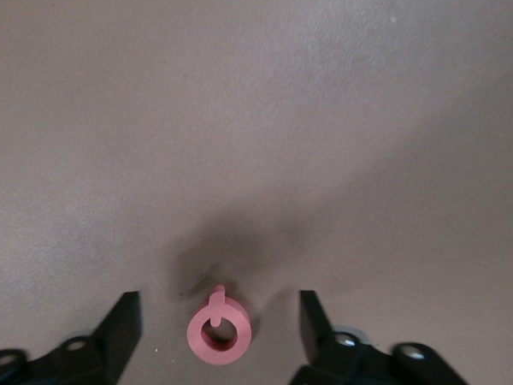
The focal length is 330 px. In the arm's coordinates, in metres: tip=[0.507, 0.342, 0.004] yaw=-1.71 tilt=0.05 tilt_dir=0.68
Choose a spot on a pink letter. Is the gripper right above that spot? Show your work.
Pink letter: at (219, 334)
Spot straight below the gripper: (219, 299)
Offset right in the picture ≈ -0.001 m
Offset up in the picture ≈ -0.022 m
Picture right, in the arm's axes = (cos(yaw), sin(yaw)) = (cos(-1.71), sin(-1.71)) = (-0.139, -0.990)
Picture up, in the arm's axes = (-sin(yaw), cos(yaw)) = (0.990, -0.139)
Move = offset right * picture right + offset up * picture up = -0.001 * (-0.139, -0.990) + (-0.022) * (0.990, -0.139) = (-0.022, 0.004) m
Target = tip + move = (0.507, 0.342) + (-0.022, 0.004) = (0.485, 0.346) m
Distance to move = sqrt((-0.022)^2 + 0.004^2) = 0.022 m
Lined up (within 0.02 m)? 0.022 >= 0.02, so no
